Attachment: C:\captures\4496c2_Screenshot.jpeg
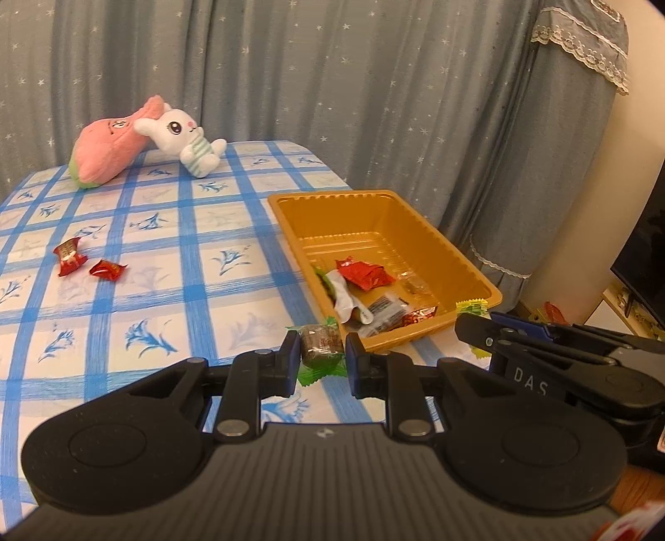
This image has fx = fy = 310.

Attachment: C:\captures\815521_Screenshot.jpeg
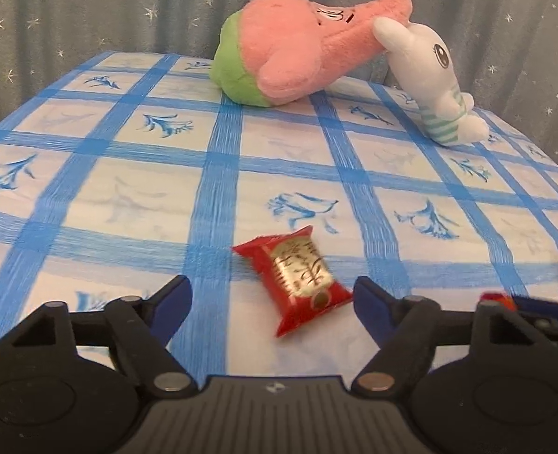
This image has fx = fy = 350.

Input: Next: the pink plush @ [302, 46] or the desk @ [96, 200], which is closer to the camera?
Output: The desk
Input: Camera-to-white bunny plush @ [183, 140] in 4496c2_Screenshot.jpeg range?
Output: 50.9 cm
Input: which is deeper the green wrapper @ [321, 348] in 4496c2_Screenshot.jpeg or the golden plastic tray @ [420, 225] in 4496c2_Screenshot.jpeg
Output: The golden plastic tray
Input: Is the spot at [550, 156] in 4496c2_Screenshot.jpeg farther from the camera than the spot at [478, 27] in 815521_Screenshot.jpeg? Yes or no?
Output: Yes
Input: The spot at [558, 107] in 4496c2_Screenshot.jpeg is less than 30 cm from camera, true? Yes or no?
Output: No
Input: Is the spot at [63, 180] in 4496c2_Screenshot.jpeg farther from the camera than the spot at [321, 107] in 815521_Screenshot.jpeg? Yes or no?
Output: Yes
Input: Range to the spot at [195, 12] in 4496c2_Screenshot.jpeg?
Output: 52.3 cm
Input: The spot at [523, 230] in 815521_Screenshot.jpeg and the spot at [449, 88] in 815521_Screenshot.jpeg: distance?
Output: 18.0 cm
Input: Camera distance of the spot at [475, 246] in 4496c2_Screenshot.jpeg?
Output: 130.3 cm
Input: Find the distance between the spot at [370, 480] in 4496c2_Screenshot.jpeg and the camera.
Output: 4.6 cm
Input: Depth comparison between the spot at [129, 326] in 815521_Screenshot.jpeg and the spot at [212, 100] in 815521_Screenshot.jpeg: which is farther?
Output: The spot at [212, 100] in 815521_Screenshot.jpeg
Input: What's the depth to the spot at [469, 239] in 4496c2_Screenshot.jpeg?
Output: 137.1 cm
